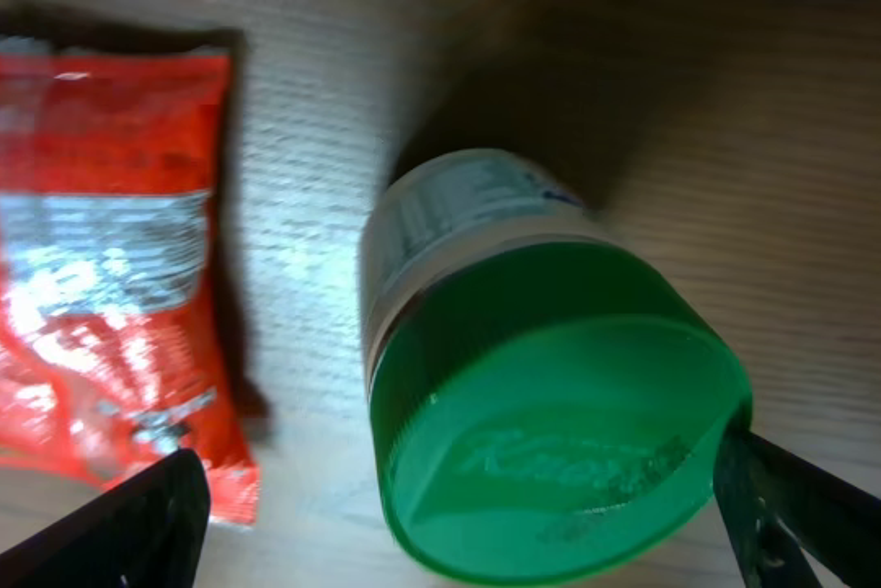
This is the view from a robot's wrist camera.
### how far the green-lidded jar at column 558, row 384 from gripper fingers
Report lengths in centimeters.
3.1 cm

